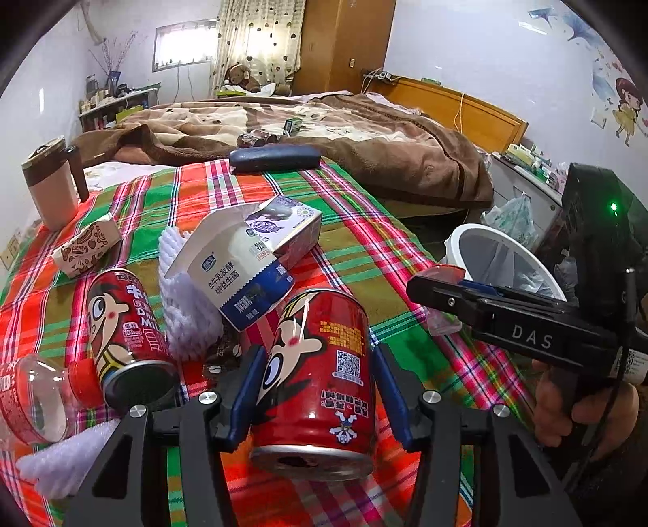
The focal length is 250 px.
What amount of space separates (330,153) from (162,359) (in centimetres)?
64.5

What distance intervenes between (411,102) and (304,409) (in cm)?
202.7

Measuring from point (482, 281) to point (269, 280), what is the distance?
384mm

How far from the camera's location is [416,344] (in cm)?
17.7

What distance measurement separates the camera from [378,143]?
2.261ft

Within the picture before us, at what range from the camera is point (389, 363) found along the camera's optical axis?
9.8 cm

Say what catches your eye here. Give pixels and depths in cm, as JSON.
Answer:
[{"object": "red cartoon-printed drink can", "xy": [320, 377], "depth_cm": 8.9}]

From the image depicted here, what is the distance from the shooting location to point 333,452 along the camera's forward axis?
0.069 meters

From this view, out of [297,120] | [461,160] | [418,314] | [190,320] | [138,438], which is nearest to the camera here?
[138,438]

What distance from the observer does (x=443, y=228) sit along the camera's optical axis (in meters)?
1.061

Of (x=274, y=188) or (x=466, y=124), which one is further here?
(x=466, y=124)

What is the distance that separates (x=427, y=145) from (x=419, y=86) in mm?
982

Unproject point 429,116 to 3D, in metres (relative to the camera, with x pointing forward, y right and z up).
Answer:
(1.283, 0.725, 1.127)

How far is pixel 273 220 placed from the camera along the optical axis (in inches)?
7.66

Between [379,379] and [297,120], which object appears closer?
[379,379]

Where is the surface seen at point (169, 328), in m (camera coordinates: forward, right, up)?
(0.127, -0.091, -0.026)

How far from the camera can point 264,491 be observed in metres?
0.096

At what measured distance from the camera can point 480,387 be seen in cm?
15.3
